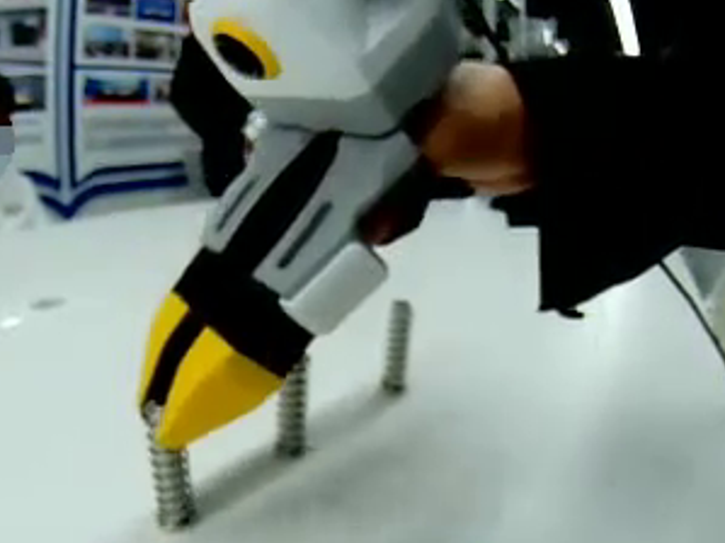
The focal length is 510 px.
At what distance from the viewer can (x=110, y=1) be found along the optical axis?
201.6 cm

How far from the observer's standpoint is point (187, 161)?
8.574 ft

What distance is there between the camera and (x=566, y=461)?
0.25 m

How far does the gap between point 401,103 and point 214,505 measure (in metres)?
0.18

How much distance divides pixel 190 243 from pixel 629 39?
4.40 meters

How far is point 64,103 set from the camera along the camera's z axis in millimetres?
1965

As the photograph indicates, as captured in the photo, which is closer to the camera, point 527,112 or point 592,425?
point 527,112

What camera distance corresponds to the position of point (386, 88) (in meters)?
0.15

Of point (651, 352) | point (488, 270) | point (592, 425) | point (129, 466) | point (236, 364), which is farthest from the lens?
point (488, 270)

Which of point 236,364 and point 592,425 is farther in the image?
point 592,425

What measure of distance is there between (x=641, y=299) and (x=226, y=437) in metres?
0.60

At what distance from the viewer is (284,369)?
0.16 m

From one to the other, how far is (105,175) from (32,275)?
191.6cm

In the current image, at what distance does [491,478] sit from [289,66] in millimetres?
205

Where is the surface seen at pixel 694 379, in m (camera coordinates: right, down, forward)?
(0.297, 0.080, 0.378)

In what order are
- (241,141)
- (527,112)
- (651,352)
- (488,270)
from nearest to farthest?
(527,112), (651,352), (488,270), (241,141)

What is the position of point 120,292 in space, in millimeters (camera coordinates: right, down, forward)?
(-252, 17, 495)

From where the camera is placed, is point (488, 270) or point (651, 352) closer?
point (651, 352)

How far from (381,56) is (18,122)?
227.9 centimetres

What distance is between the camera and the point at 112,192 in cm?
227.5

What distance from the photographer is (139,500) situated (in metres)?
0.19

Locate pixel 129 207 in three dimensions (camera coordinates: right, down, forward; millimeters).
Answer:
(-1144, -349, 2372)

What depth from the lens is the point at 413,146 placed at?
0.16 m
